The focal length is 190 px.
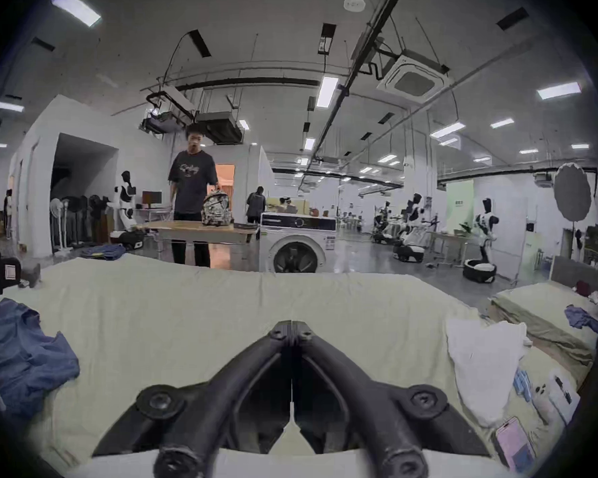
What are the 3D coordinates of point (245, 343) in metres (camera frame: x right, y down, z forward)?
(-0.123, 0.243, 0.388)

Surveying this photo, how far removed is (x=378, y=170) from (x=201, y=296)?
8606 mm

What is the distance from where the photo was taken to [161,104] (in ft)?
11.531

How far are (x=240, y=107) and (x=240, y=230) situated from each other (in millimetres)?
7398

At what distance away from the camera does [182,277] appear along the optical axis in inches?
28.40

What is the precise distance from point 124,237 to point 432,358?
4143mm

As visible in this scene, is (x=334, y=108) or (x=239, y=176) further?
(x=239, y=176)

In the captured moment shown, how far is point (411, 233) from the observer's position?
3881mm

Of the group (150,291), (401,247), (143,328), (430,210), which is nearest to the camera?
(143,328)

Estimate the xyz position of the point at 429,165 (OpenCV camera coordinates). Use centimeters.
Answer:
(466.8, -260.6, 546.7)

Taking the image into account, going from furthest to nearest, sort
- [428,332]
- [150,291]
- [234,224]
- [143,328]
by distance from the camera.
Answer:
[234,224], [150,291], [428,332], [143,328]

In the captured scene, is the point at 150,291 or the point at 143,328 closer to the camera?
the point at 143,328

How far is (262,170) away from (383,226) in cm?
488.5

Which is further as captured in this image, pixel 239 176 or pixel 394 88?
pixel 239 176

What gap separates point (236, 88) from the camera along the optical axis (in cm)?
496.9

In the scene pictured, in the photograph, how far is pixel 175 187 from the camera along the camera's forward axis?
5.423ft

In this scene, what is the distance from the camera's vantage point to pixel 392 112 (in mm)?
5829

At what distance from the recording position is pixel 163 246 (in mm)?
1379

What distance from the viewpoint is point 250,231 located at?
4.177 ft

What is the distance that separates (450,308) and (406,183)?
681.6cm

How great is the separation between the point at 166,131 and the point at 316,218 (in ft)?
20.648

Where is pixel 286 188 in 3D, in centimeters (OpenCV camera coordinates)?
(-52.8, -208.1, 772.0)

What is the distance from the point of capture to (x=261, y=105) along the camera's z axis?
6271mm
